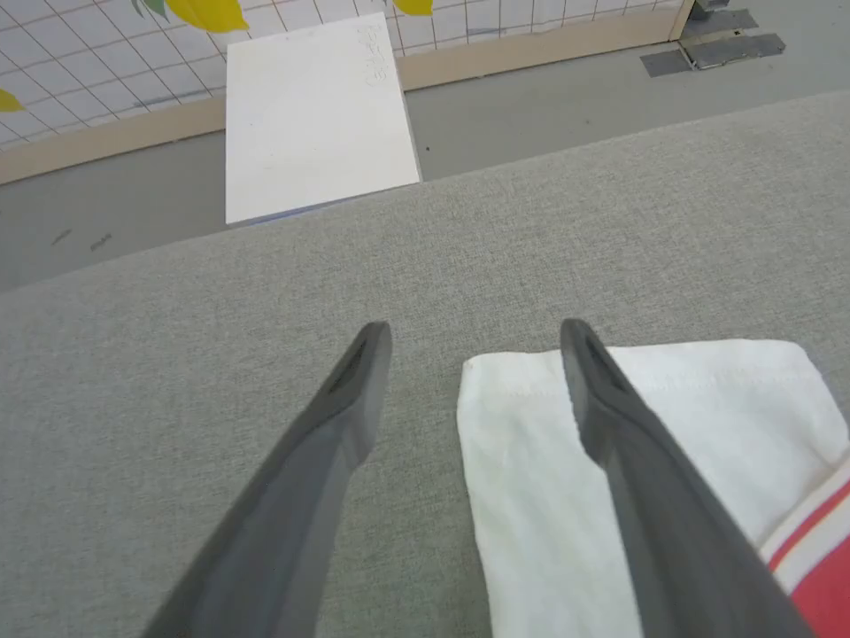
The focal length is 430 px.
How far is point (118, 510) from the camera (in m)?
0.165
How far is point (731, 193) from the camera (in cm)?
20.1
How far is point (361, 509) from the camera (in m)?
0.156
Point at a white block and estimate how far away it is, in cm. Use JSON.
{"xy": [317, 125], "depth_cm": 51.5}
